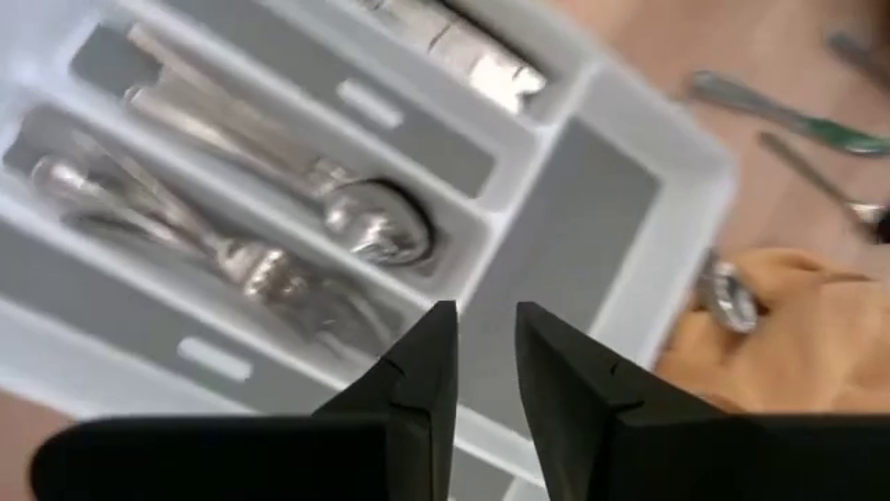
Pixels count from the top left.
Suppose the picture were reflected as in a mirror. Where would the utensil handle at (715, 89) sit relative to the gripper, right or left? Left
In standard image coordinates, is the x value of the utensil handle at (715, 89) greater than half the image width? Yes
